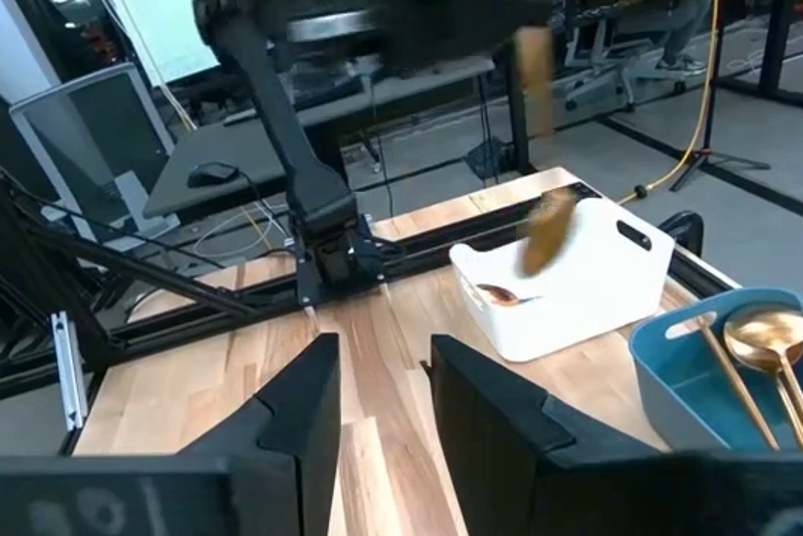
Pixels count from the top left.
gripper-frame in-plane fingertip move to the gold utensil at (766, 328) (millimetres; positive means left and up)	[-320, -124]
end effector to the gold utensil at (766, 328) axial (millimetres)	245
